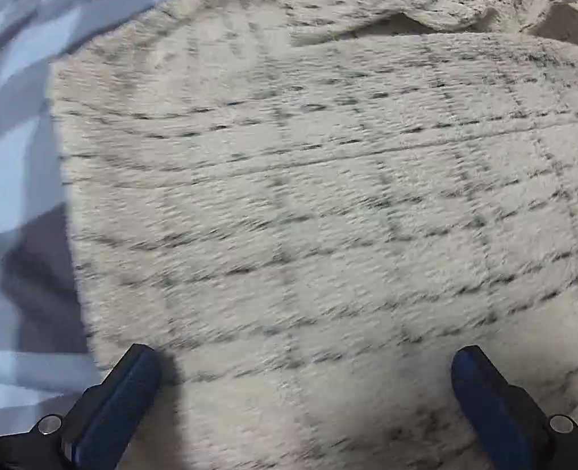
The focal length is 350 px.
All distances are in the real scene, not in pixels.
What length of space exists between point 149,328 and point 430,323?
0.098 m

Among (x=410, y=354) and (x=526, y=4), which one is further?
(x=526, y=4)

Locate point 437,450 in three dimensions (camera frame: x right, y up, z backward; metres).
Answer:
(0.049, -0.072, -0.093)

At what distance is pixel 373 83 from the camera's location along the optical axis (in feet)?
0.474

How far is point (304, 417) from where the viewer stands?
0.102 meters

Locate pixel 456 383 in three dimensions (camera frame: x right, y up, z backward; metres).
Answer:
(0.054, -0.049, -0.098)

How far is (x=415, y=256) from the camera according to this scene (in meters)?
0.116

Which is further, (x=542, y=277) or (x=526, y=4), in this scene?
(x=526, y=4)

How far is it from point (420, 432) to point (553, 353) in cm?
5.9

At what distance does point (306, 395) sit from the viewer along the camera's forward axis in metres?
0.105

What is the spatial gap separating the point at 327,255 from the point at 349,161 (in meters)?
0.039

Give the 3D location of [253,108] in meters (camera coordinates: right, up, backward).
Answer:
(-0.016, 0.055, -0.146)

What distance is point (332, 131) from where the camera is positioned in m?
0.137

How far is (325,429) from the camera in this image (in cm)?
10.0

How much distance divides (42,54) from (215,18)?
180 millimetres

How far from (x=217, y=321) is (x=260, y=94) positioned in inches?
3.89

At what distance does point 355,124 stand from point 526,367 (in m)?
0.116

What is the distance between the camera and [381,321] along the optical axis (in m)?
0.110

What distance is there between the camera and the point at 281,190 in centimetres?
12.9

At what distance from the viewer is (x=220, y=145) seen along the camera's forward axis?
0.459 ft
